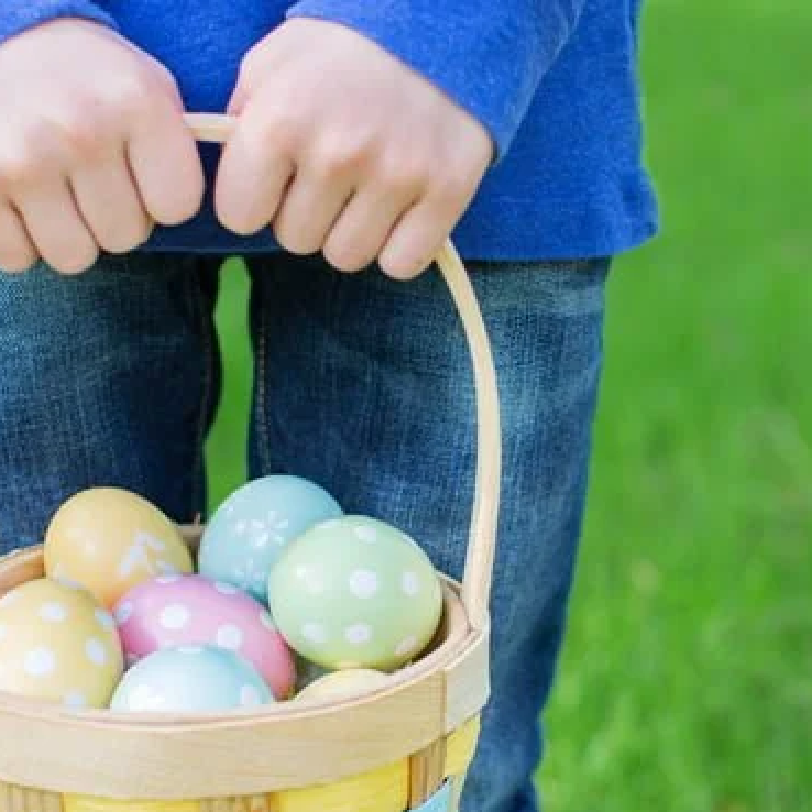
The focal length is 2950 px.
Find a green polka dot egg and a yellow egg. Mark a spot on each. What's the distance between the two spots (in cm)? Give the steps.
Green polka dot egg: at (355, 595), depth: about 87.3 cm
Yellow egg: at (47, 645), depth: about 84.6 cm
Offset in the image plane: about 8.8 cm
Depth offset = 87.3 - 84.6 = 2.7 cm
Total distance = sqrt(offset in the image plane^2 + depth offset^2) = sqrt(8.8^2 + 2.7^2) = 9.2 cm
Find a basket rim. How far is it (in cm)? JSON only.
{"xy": [188, 736], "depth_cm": 79.3}
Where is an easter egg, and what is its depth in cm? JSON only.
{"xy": [205, 623], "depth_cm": 89.1}
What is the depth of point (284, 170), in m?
0.823
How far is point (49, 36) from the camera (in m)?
0.818
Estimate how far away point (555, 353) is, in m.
0.976
